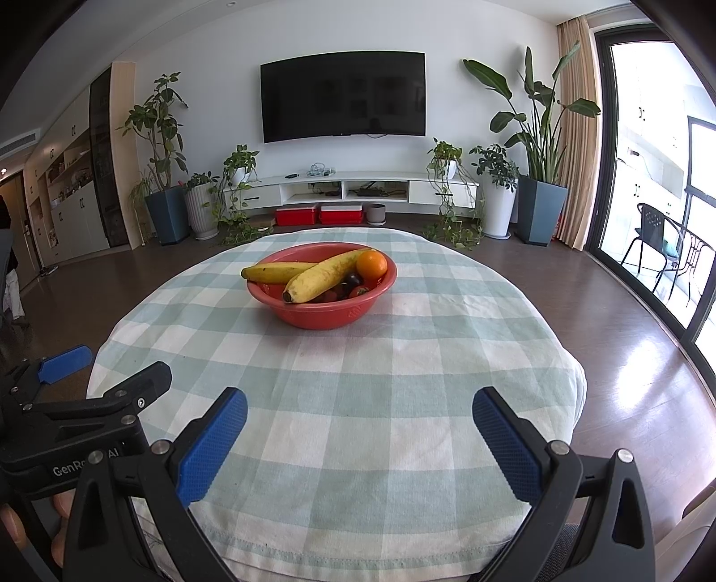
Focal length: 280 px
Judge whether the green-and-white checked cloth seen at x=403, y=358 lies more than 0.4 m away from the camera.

no

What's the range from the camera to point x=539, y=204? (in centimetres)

around 166.5 cm

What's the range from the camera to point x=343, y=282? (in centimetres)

around 34.6 cm

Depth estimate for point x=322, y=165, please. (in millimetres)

around 2057 mm

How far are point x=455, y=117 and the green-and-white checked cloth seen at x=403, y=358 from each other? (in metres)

around 2.253 m

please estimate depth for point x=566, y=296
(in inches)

around 50.7 in

